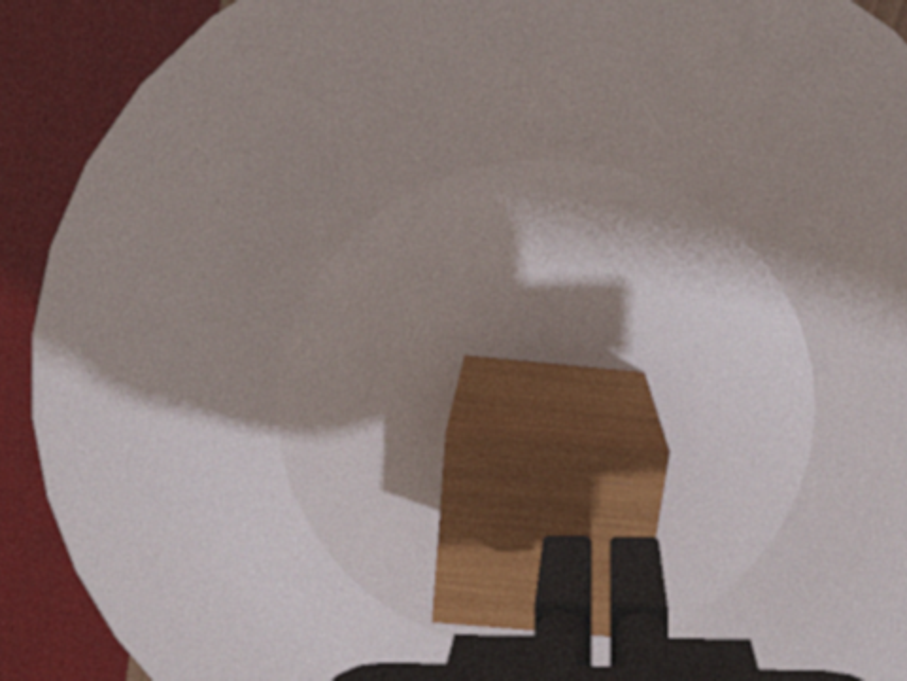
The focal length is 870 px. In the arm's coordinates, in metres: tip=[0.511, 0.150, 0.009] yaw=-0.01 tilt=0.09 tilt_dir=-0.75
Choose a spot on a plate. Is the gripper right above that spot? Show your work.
Plate: pixel (543, 227)
Going straight down, the gripper lands at: (592, 519)
Error right in the picture ≈ -0.010 m
Error up in the picture ≈ 0.056 m
Picture right, in the arm's axes = (cos(yaw), sin(yaw)) = (cos(-0.01), sin(-0.01)) = (1.000, -0.010)
Picture up, in the arm's axes = (-sin(yaw), cos(yaw)) = (0.010, 1.000)
Move = error right × picture right + error up × picture up = -0.010 × (1.000, -0.010) + 0.056 × (0.010, 1.000) = (-0.009, 0.056) m
Target = tip + move = (0.511, 0.150) + (-0.009, 0.056) = (0.502, 0.206) m
Length of the move = √((-0.009)² + 0.056²) = 0.057 m
Lined up (within 0.02 m)? 0.057 ≥ 0.02, so no
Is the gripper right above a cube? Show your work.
Cube: pixel (541, 481)
Going straight down, the gripper lands at: (592, 519)
Error right in the picture ≈ -0.011 m
Error up in the picture ≈ 0.010 m
Picture right, in the arm's axes = (cos(yaw), sin(yaw)) = (cos(-0.01), sin(-0.01)) = (1.000, -0.010)
Picture up, in the arm's axes = (-sin(yaw), cos(yaw)) = (0.010, 1.000)
Move = error right × picture right + error up × picture up = -0.011 × (1.000, -0.010) + 0.010 × (0.010, 1.000) = (-0.011, 0.010) m
Target = tip + move = (0.511, 0.150) + (-0.011, 0.010) = (0.500, 0.160) m
Length of the move = √((-0.011)² + 0.010²) = 0.015 m
Lined up (within 0.02 m)? 0.015 < 0.02, so yes
